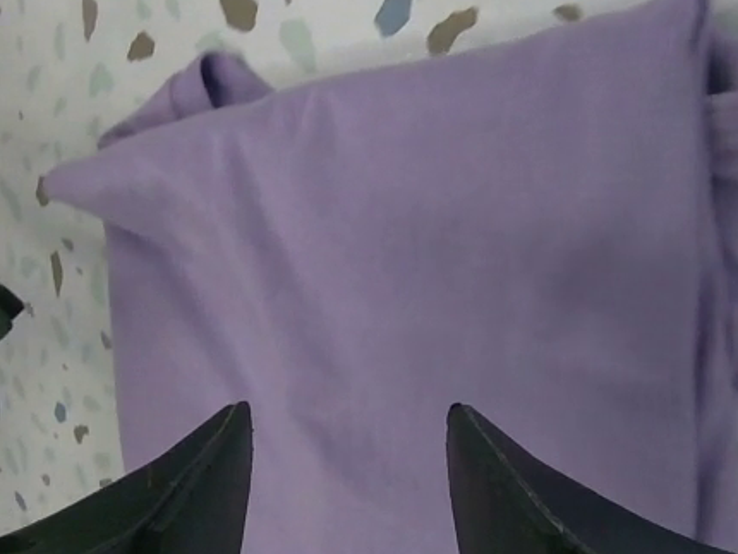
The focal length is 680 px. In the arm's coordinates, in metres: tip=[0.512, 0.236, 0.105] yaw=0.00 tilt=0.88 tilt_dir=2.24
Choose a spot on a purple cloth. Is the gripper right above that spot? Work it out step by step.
Purple cloth: pixel (514, 228)
Where the gripper would land: (482, 359)
Gap right in the image ≈ 0.010 m
Gap up in the image ≈ 0.039 m
Image right, in the arm's axes = (cos(yaw), sin(yaw)) = (cos(0.00), sin(0.00)) = (1.000, 0.000)
Image up, in the arm's axes = (-sin(yaw), cos(yaw)) = (0.000, 1.000)
Move = gap right × image right + gap up × image up = 0.010 × (1.000, 0.000) + 0.039 × (0.000, 1.000) = (0.010, 0.039) m
Goal = tip + move = (0.512, 0.236) + (0.010, 0.039) = (0.522, 0.275) m
Distance to move = √(0.010² + 0.039²) = 0.040 m
Lined up (within 0.02 m)? 0.040 ≥ 0.02, so no
